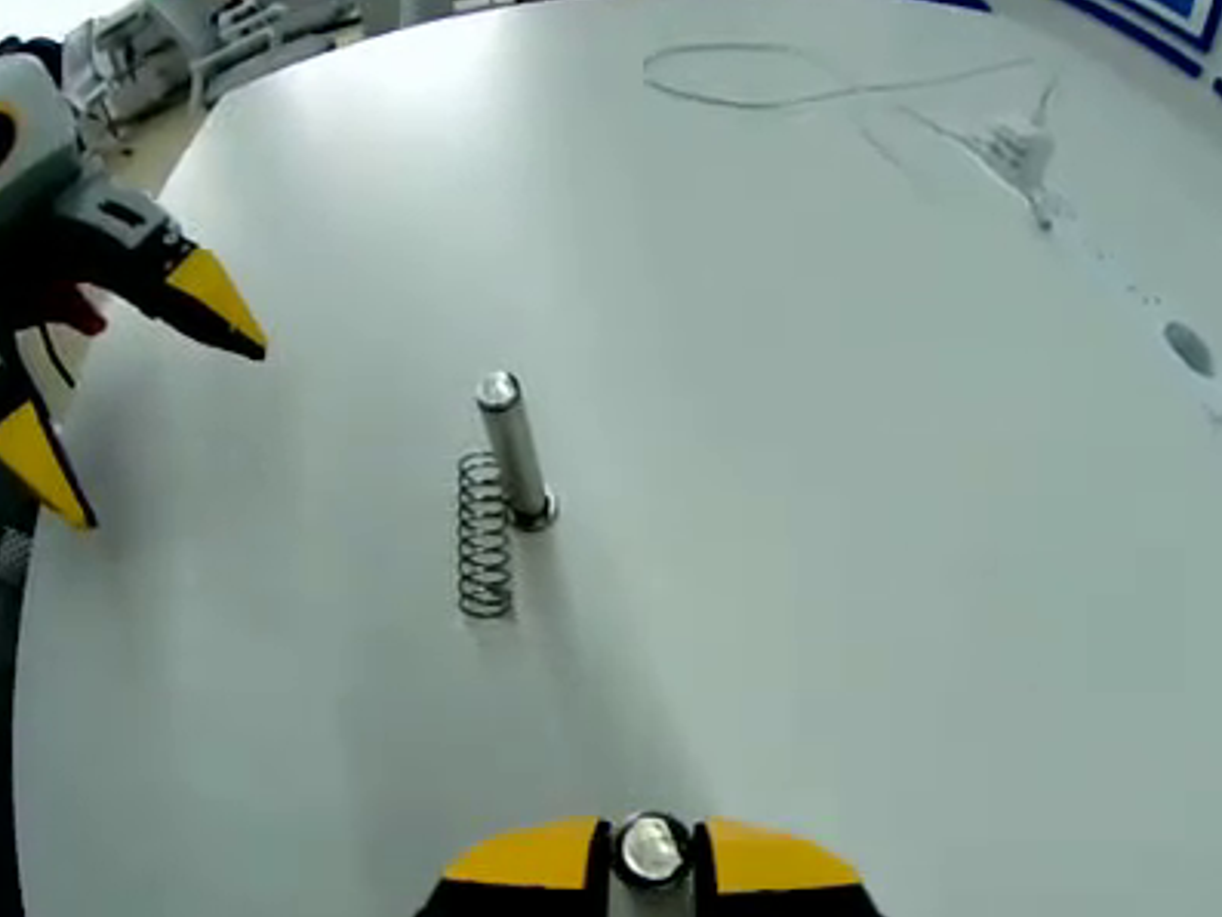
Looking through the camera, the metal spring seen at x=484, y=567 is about 19.2 centimeters away.
